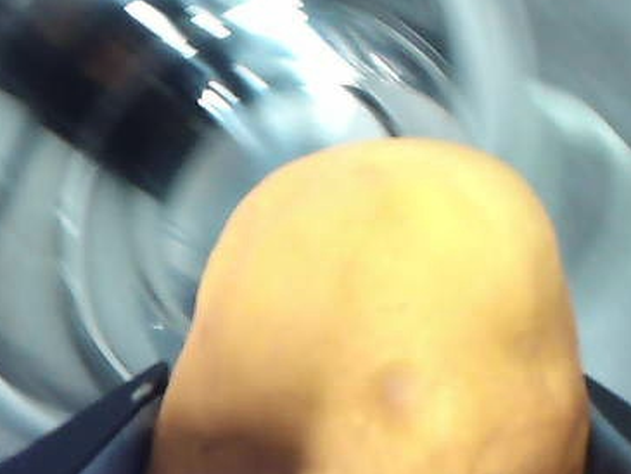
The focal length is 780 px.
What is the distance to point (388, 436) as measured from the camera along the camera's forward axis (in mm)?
83

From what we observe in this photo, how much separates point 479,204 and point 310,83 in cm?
27.1

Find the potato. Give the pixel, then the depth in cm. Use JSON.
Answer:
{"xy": [367, 338], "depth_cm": 8.7}

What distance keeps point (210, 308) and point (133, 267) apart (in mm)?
272

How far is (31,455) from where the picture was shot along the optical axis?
9.8 centimetres

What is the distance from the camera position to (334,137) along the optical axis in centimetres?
35.8

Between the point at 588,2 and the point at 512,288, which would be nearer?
the point at 512,288

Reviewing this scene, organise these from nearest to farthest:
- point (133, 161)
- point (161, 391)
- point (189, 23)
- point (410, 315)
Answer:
point (410, 315)
point (161, 391)
point (189, 23)
point (133, 161)

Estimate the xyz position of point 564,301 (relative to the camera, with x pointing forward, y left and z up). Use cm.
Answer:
(10.3, -3.3, -0.9)

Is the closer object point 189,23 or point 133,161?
point 189,23

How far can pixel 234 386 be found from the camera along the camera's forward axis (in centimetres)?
9.2

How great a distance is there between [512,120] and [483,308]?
0.474ft

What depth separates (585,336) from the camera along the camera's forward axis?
328 mm

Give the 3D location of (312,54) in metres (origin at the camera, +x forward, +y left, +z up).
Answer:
(0.354, 0.001, 0.083)

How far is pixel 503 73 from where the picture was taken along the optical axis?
0.744ft

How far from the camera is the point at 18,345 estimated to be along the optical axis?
0.298 m

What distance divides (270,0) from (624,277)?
19.3 cm

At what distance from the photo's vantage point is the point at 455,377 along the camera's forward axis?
86 mm
